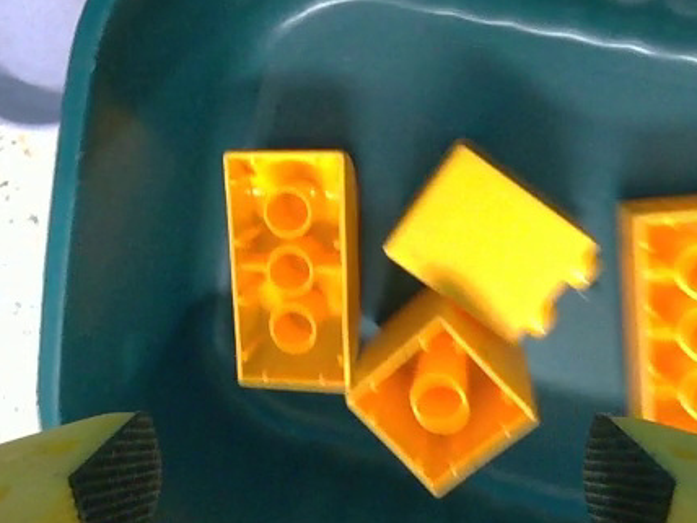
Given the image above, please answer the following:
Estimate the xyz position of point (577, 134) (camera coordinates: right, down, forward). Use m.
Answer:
(0.061, -0.034, 0.166)

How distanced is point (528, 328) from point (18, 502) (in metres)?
0.11

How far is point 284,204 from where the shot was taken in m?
0.17

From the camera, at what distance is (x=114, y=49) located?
0.405 feet

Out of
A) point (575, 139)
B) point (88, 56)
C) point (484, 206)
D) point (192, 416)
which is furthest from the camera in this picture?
point (192, 416)

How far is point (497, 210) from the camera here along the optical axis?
14.4 cm

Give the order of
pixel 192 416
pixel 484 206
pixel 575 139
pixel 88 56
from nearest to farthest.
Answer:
pixel 88 56
pixel 484 206
pixel 575 139
pixel 192 416

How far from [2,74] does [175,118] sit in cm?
7.5

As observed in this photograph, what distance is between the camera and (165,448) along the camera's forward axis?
172 millimetres

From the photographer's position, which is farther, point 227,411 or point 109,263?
point 227,411

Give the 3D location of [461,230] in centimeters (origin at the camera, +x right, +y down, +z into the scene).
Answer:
(2.6, -0.7, 14.7)

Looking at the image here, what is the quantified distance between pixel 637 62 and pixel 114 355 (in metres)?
0.15

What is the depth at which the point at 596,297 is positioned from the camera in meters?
0.18

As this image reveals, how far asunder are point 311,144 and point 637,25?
0.09 meters

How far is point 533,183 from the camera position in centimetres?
17.1

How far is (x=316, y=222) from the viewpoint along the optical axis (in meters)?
0.17

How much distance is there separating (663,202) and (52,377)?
0.15m

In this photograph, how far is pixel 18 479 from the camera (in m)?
0.07

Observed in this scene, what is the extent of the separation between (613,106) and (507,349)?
0.07m

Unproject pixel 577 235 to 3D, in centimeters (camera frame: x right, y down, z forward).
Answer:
(5.2, -0.6, 14.2)

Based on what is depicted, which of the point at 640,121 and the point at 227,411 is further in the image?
the point at 227,411

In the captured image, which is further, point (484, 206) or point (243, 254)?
point (243, 254)

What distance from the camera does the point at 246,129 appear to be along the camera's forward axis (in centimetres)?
18.1
